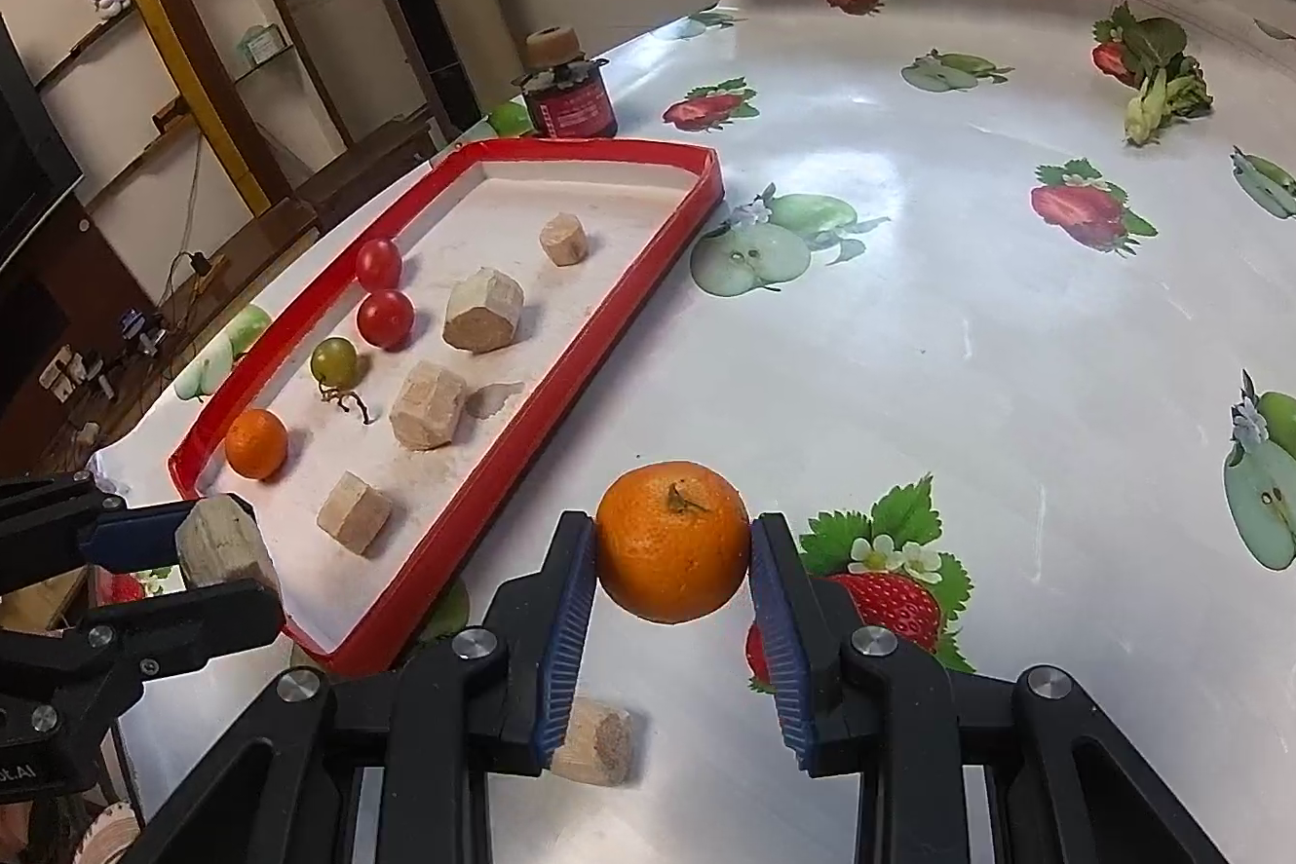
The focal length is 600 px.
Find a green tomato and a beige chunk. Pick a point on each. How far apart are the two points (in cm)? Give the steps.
Green tomato: at (336, 366), depth ≈ 28.0 cm
Beige chunk: at (487, 300), depth ≈ 26.0 cm
Offset across the image ≈ 9.7 cm
Depth offset = 28.0 - 26.0 = 2.0 cm
Total distance = sqrt(offset across the image^2 + depth offset^2) = sqrt(9.7^2 + 2.0^2) = 9.9 cm
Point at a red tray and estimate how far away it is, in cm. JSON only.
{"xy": [455, 529], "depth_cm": 19.4}
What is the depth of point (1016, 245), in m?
0.251
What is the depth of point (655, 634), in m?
0.178
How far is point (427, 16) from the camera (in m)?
1.540
